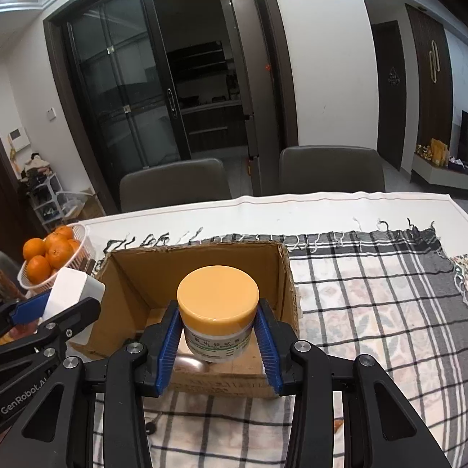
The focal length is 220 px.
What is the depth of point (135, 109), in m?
1.236
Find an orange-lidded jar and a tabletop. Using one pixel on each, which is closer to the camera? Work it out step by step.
Orange-lidded jar: pixel (218, 310), depth: about 9.6 cm
Tabletop: pixel (286, 209), depth: about 54.1 cm
Comparison: 9.6 < 54.1
Answer: orange-lidded jar
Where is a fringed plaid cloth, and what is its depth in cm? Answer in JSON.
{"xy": [376, 288], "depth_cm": 31.8}
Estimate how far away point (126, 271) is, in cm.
30.6
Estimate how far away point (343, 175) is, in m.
0.577
